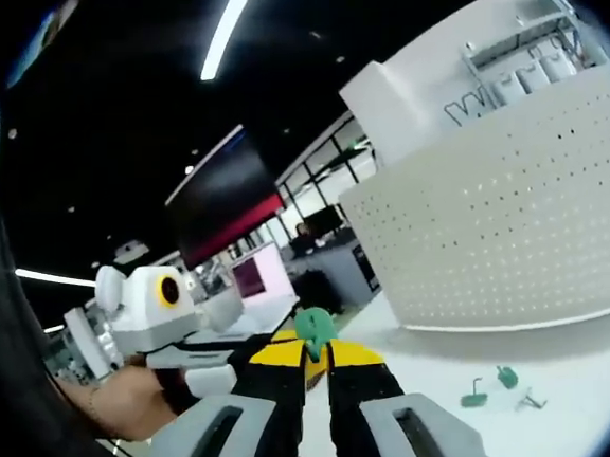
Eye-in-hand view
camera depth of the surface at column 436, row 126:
2.15 m
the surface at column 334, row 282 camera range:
2.69 m
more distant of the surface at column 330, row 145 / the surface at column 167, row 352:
the surface at column 330, row 145
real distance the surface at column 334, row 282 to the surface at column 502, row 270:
2.51 m
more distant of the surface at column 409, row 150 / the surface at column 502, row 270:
the surface at column 409, row 150
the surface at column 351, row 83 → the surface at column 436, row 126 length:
1.27 m
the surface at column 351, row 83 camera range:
2.53 m
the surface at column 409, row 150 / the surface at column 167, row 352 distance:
2.80 m
